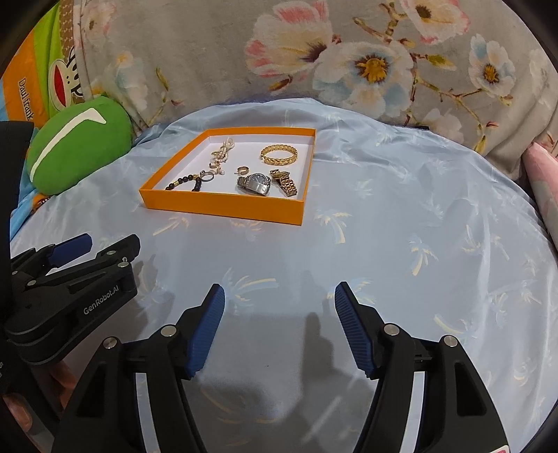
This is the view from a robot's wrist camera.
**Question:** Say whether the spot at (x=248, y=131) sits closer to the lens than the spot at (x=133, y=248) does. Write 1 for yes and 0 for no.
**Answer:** 0

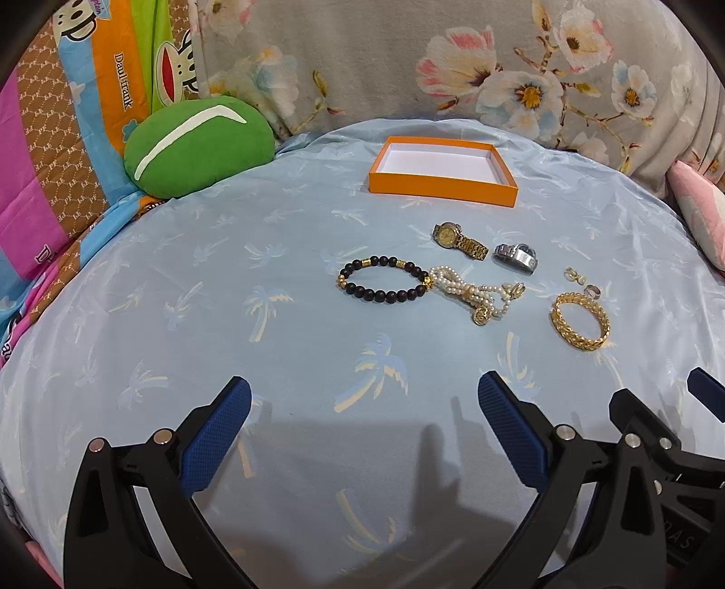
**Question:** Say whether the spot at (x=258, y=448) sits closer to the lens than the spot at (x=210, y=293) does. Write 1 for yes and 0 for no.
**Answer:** 1

